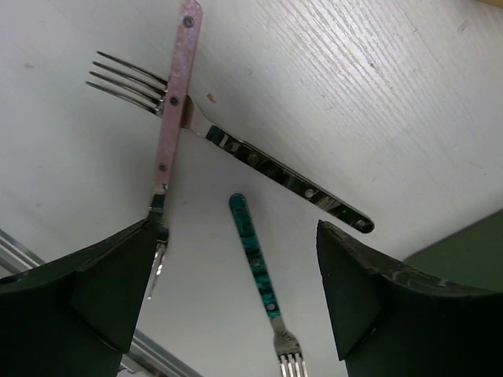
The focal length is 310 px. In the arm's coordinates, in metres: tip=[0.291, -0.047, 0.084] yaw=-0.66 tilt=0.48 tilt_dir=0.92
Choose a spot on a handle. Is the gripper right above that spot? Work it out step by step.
Handle: pixel (238, 206)
Spot straight below the gripper: (239, 172)
Gap right in the picture ≈ -0.001 m
Gap up in the picture ≈ -0.025 m
Picture right, in the arm's axes = (cos(yaw), sin(yaw)) = (cos(-0.66), sin(-0.66)) = (0.790, -0.613)
Picture up, in the arm's axes = (-sin(yaw), cos(yaw)) = (0.613, 0.790)
Move = gap right · picture right + gap up · picture up = -0.001 · (0.790, -0.613) + (-0.025) · (0.613, 0.790) = (-0.016, -0.019) m
Goal = tip + move = (0.291, -0.047) + (-0.016, -0.019) = (0.275, -0.066) m
Distance to move = √((-0.016)² + (-0.019)²) = 0.025 m
Lined up (within 0.02 m)? 0.025 ≥ 0.02, so no
